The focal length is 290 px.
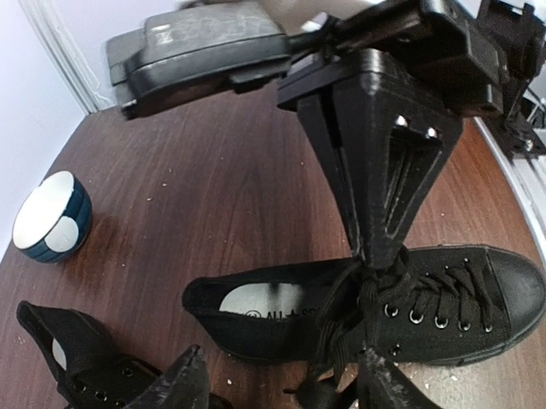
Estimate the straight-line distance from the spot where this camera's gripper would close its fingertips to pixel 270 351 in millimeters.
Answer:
66

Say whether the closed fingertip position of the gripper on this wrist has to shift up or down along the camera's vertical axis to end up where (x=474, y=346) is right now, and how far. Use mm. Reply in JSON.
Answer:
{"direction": "down", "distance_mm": 28}

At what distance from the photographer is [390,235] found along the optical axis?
0.118 metres

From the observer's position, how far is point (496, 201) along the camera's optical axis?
0.746ft

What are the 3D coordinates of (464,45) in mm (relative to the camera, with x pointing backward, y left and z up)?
(-67, -58, 53)

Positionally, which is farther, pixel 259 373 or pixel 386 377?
pixel 259 373

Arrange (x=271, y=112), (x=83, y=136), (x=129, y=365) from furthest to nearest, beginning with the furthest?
1. (x=83, y=136)
2. (x=271, y=112)
3. (x=129, y=365)

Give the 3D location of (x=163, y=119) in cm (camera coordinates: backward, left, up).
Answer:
(-41.3, 18.5, 14.8)

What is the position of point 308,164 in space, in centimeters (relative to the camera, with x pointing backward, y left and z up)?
(-29.6, -2.9, 5.1)

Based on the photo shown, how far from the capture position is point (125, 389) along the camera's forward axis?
146mm

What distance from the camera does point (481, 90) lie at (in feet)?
0.285

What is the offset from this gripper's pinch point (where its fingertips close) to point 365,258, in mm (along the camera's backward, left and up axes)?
(-24, -35, 34)

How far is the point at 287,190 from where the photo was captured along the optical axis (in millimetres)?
280

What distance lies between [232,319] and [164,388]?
0.085 metres

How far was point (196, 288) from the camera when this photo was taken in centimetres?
15.3

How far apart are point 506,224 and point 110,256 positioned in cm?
40.3

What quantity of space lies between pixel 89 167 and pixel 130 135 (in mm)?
86

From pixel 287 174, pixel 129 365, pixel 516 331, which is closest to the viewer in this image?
pixel 516 331

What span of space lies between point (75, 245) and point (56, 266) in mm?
61

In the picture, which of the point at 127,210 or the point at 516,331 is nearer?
the point at 516,331

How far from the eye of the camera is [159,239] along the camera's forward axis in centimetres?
27.4

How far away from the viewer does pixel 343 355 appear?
0.414 feet

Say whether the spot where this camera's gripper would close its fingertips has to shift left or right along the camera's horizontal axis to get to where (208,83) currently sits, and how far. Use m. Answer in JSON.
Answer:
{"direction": "left", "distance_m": 0.021}

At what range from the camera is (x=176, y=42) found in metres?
0.061

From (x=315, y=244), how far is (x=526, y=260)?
17.4 cm

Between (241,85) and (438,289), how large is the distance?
0.151 meters
